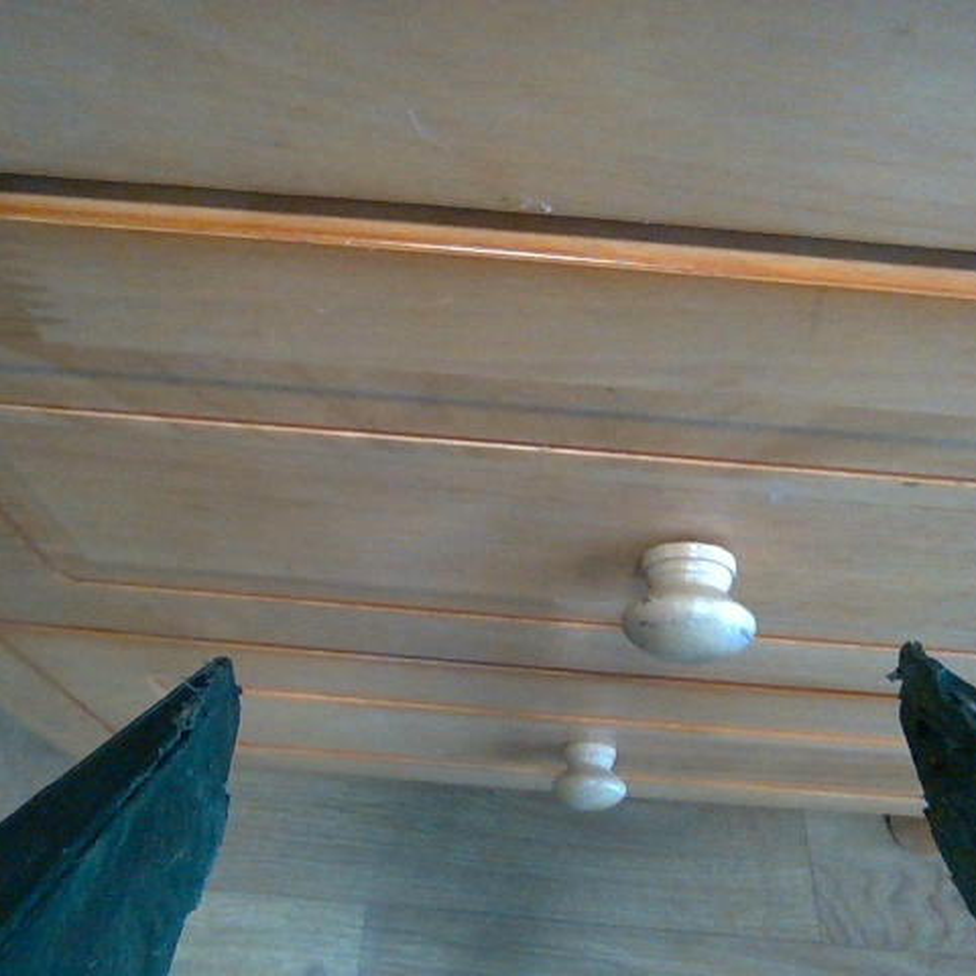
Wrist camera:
(1) Measure the width of the round pale knob at (588, 783) from the image. Roughly is fine. Write numbers in words.
Solution: two centimetres
